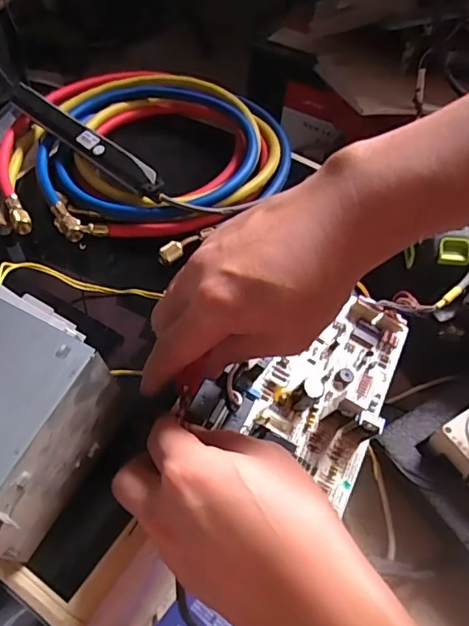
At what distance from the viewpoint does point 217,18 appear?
1354mm

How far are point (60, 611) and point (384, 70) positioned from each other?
0.770 m

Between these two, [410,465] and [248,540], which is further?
[410,465]

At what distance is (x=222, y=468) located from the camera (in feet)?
0.743

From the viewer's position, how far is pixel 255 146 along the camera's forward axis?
466 mm

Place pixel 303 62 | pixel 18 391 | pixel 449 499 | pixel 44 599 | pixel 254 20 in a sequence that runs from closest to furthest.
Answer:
1. pixel 18 391
2. pixel 44 599
3. pixel 449 499
4. pixel 303 62
5. pixel 254 20

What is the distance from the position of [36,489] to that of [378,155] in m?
0.233

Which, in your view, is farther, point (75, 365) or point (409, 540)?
point (409, 540)

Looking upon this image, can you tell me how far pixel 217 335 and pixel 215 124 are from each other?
33.8 cm

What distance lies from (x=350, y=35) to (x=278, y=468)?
2.410ft

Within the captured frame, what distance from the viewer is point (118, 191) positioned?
1.413 ft

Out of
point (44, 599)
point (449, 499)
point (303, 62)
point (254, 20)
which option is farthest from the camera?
point (254, 20)

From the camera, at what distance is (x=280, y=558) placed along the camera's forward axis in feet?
0.683

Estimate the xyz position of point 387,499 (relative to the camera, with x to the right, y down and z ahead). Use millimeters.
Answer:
(173, 217, 598)

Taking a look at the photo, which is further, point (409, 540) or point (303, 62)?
point (303, 62)

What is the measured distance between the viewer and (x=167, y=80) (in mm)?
524

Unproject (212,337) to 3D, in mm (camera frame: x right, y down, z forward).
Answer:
(-12, 13, 257)

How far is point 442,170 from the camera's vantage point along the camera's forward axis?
237mm

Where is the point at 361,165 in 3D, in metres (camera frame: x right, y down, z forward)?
(0.058, -0.069, 0.249)

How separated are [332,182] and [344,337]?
6.42 inches

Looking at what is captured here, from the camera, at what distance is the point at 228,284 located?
24.5 centimetres

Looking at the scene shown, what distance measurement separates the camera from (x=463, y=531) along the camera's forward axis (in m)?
0.541

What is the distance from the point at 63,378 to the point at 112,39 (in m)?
1.326
